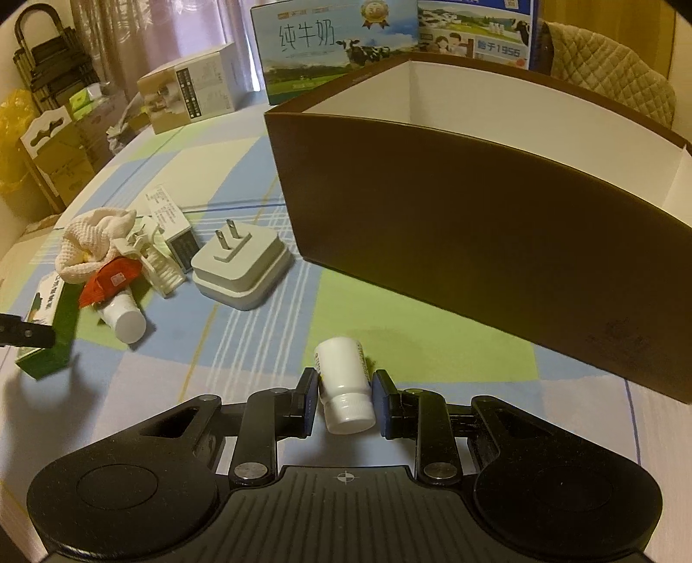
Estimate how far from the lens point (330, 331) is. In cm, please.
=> Point (330, 331) lies at roughly 20.7 centimeters from the camera.
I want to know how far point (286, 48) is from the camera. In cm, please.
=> The camera sees point (286, 48) at a depth of 42.0 centimeters.
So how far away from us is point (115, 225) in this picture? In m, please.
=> The camera sees point (115, 225) at a depth of 0.239 meters.
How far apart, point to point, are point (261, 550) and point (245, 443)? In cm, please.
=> The distance of point (261, 550) from point (245, 443) is about 3.2 centimeters.
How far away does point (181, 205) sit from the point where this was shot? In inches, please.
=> The camera sees point (181, 205) at a depth of 12.9 inches.
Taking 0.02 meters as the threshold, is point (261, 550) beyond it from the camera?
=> yes
